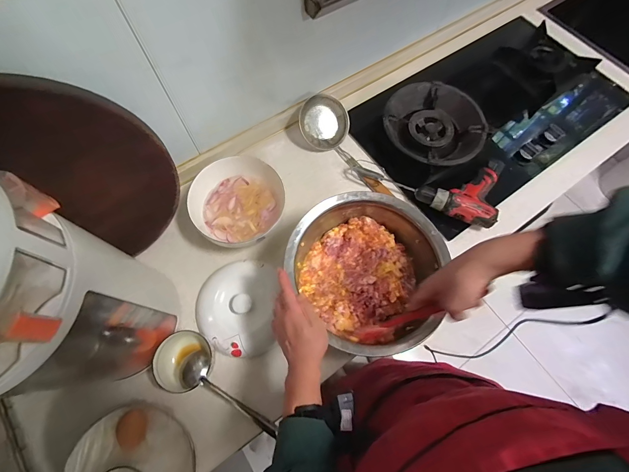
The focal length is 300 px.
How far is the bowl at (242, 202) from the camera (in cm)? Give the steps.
Edges: (186, 201), (285, 201)
Actual size ≈ 22.2 cm
Apparent size = 285 - 186 = 99 px
Distance = focal length * actual size / apparent size = 300 * 22.2 / 99 = 67.3 cm
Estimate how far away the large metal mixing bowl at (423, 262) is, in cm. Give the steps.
Edges: (283, 259), (451, 259)
Actual size ≈ 31.1 cm
Apparent size = 451 - 283 = 168 px
Distance = focal length * actual size / apparent size = 300 * 31.1 / 168 = 55.5 cm
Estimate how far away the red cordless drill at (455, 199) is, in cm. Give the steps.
Edges: (415, 196), (502, 165)
Actual size ≈ 21.9 cm
Apparent size = sqrt((502 - 415)^2 + (196 - 165)^2) = 92 px
Distance = focal length * actual size / apparent size = 300 * 21.9 / 92 = 71.4 cm
